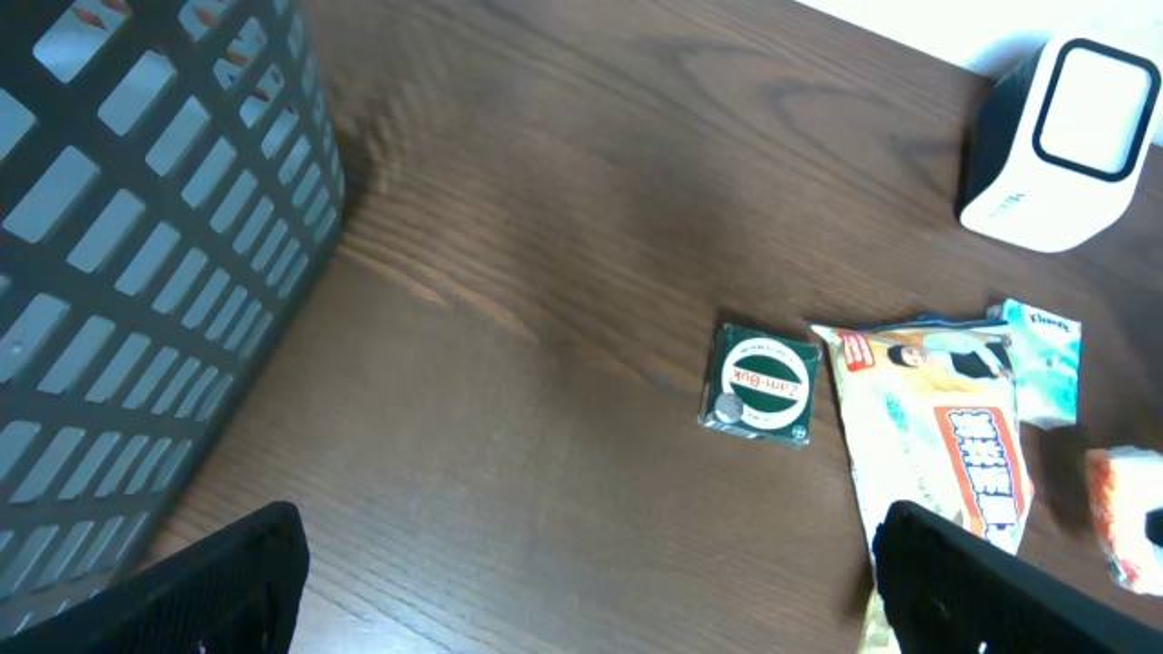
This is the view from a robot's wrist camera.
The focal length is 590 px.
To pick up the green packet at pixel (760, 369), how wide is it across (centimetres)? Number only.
6.3
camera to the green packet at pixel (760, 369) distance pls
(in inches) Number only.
14.1
